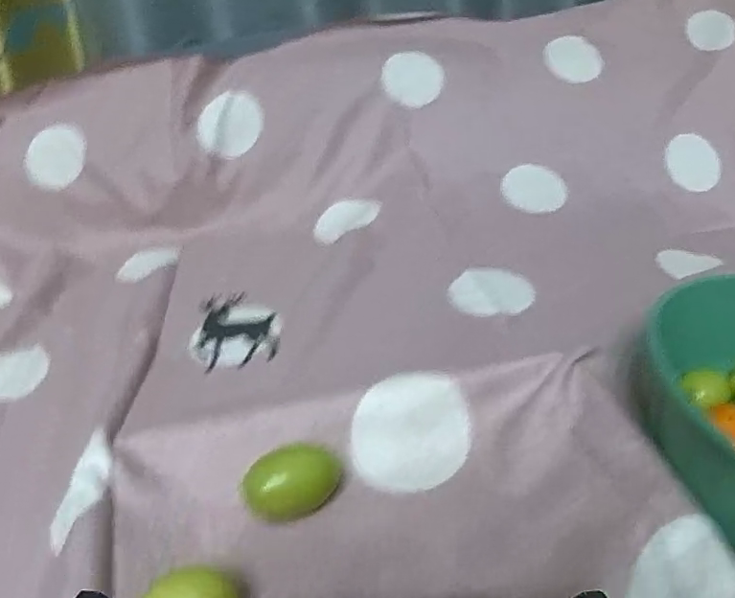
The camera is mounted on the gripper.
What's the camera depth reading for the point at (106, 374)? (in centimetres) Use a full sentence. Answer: The z-distance from the camera to the point at (106, 374) is 39.1 centimeters.
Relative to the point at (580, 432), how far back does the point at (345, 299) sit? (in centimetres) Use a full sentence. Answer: Relative to the camera, the point at (345, 299) is deeper than the point at (580, 432) by 16.8 centimeters.
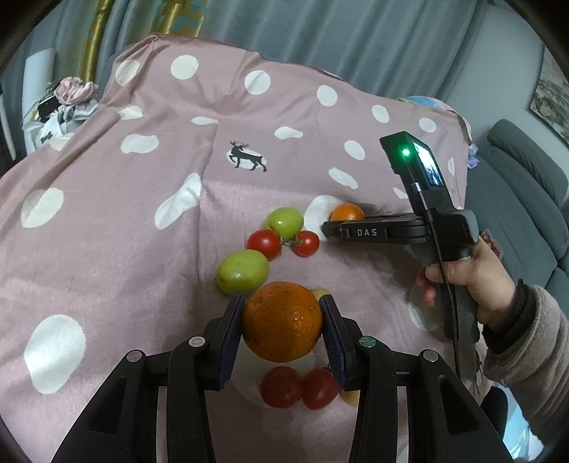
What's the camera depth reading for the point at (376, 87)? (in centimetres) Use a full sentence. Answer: The z-distance from the camera to the point at (376, 87) is 87.3 centimeters.
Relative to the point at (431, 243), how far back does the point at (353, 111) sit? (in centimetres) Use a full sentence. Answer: Relative to the camera, the point at (353, 111) is deeper than the point at (431, 243) by 39.4 centimeters.
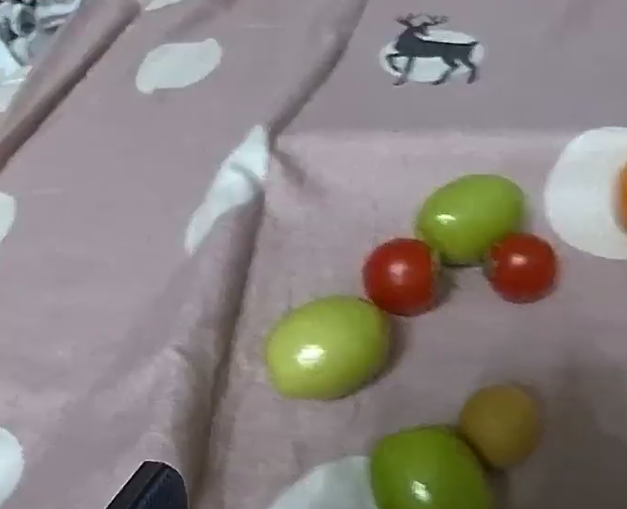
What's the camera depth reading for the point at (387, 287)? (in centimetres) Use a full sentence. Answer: The z-distance from the camera to the point at (387, 287) is 22.0 centimeters.
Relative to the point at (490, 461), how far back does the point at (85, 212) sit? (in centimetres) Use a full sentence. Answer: Relative to the camera, the point at (85, 212) is deeper than the point at (490, 461) by 14.8 centimeters.
